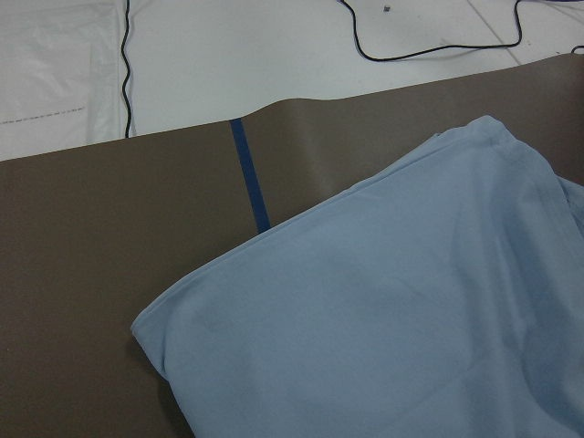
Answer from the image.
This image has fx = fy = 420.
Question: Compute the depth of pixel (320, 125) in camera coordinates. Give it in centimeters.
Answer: 37.9 centimeters.

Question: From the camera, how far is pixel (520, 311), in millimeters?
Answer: 291 millimeters.

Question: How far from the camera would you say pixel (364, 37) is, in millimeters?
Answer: 613 millimeters.

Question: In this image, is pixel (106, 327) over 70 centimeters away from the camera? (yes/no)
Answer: No.

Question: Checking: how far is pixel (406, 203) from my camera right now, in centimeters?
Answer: 33.6 centimeters.

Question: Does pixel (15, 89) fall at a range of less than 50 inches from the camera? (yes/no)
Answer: Yes.

